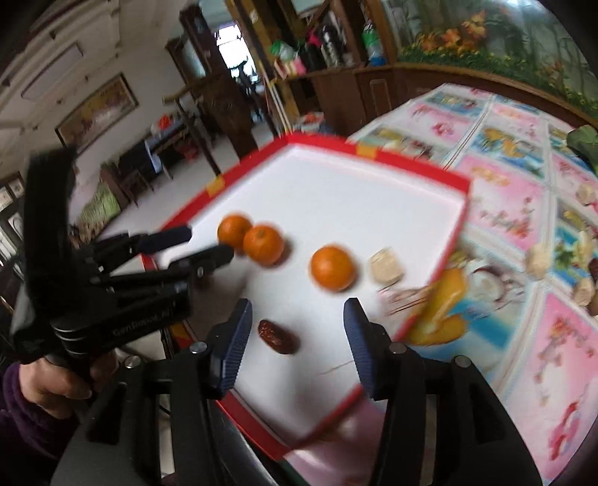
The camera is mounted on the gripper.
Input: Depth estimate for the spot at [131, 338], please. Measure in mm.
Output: The camera sees the spot at [131, 338] at a depth of 86 millimetres.
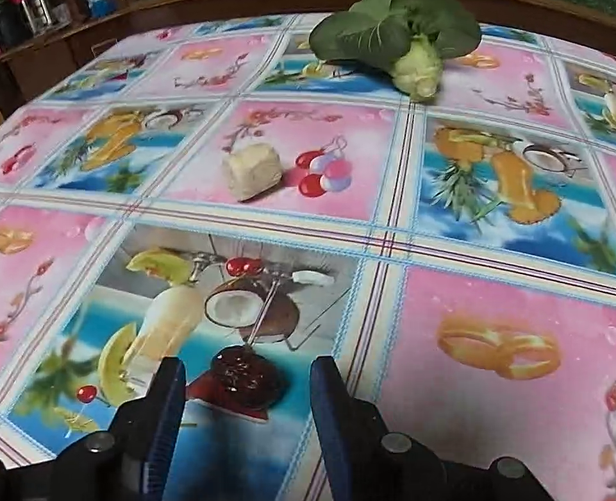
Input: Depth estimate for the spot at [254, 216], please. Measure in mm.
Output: The camera sees the spot at [254, 216] at a depth of 202 millimetres.
